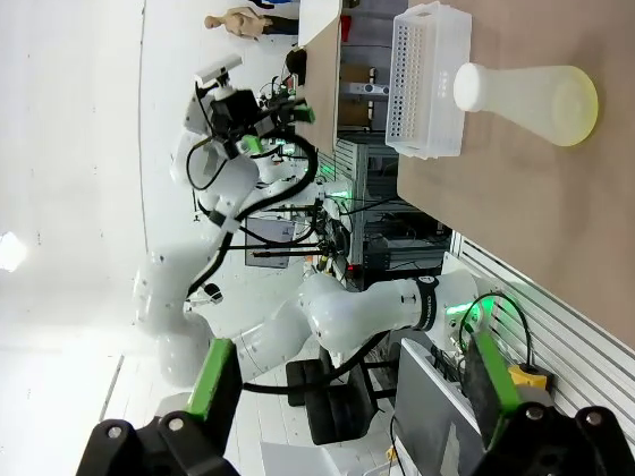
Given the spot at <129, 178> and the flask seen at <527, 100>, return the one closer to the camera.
That would be the flask seen at <527, 100>.
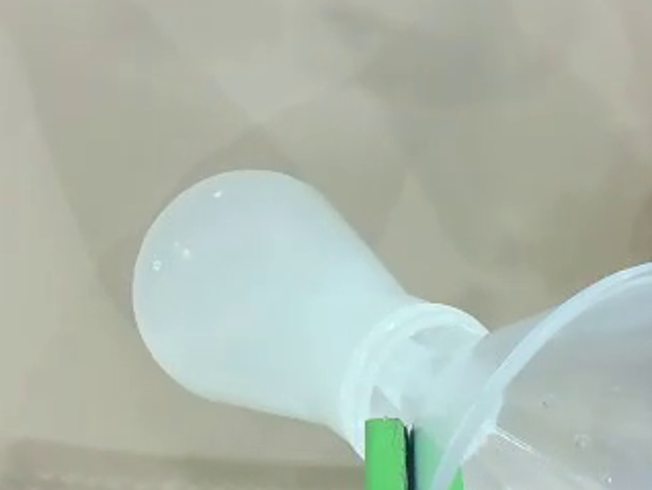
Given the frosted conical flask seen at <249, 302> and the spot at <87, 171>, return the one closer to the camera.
That would be the frosted conical flask seen at <249, 302>.
